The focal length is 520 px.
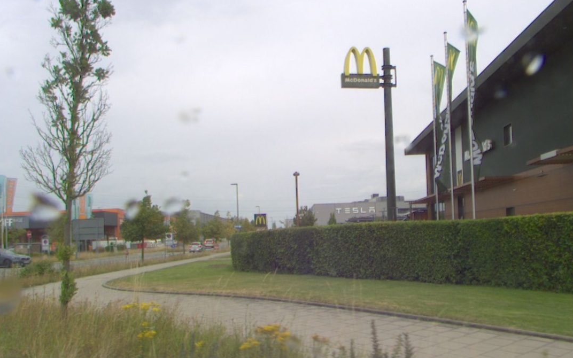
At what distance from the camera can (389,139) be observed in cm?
5497

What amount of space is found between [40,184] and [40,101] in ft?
3.93

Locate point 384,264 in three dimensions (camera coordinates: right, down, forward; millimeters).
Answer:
(2778, 2334, 14553)

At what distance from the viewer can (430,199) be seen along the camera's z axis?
45407mm

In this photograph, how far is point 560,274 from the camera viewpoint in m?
10.5

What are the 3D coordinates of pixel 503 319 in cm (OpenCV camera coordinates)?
(334, 208, 776)

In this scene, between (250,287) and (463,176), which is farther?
(463,176)

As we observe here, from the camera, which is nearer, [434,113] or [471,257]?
[471,257]

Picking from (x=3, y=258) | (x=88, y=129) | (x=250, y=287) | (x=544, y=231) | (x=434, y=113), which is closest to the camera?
(x=88, y=129)

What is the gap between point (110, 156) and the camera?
880 cm

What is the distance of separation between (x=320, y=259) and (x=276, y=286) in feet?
12.5

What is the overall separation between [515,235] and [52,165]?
30.6ft

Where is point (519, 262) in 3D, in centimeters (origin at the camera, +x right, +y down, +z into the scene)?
(519, 178, 1131)

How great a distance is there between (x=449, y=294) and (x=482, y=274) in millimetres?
1778

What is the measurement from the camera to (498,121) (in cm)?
3033

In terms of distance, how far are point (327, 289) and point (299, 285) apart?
1271 mm

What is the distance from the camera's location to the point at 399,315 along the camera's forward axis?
28.1 ft

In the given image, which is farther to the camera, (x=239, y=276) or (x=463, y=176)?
(x=463, y=176)

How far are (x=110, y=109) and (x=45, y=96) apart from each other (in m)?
1.04

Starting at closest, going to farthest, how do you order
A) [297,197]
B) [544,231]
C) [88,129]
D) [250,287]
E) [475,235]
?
[88,129] → [544,231] → [475,235] → [250,287] → [297,197]

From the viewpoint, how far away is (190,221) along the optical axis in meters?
50.6

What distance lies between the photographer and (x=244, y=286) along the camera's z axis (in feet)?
45.1

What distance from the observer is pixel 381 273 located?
578 inches
